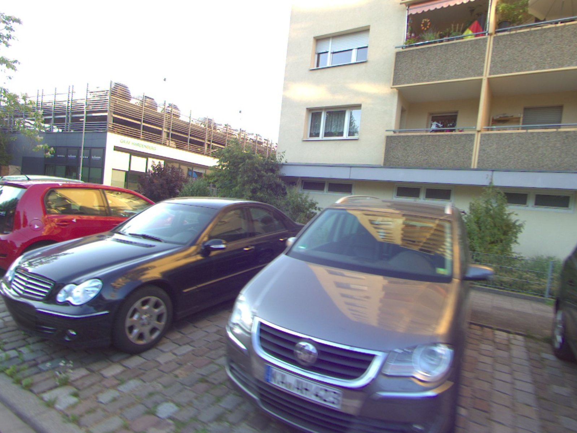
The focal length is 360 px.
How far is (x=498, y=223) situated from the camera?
8.14 metres

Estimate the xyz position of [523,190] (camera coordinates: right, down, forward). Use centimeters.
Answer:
(689, -73, 1041)

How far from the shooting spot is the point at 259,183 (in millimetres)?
14047

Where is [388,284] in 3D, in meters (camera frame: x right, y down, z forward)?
(0.75, 0.49, 2.65)

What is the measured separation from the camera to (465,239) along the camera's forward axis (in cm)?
367

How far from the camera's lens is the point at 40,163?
34222 millimetres

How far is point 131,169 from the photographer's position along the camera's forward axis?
31160mm

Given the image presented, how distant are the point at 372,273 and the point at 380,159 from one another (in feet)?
34.4

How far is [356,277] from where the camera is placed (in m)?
2.77

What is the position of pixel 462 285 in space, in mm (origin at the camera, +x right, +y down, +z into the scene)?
(1339, 512, 2718)

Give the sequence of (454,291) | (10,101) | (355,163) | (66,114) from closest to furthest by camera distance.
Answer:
(454,291) < (355,163) < (10,101) < (66,114)

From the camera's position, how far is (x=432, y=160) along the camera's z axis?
11.4 meters

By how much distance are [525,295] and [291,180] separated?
986 centimetres

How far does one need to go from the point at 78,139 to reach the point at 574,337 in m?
35.4

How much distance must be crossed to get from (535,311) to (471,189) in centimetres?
594

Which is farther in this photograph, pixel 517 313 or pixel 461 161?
pixel 461 161

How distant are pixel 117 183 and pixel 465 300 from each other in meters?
52.7

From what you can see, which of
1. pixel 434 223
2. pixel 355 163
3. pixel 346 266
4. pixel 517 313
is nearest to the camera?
pixel 346 266

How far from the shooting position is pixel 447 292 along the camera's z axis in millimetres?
2589

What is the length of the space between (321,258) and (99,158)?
31.0 meters

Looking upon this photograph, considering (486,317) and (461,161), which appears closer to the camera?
(486,317)

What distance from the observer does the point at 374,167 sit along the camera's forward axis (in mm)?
12650

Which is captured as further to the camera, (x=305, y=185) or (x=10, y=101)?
(x=10, y=101)
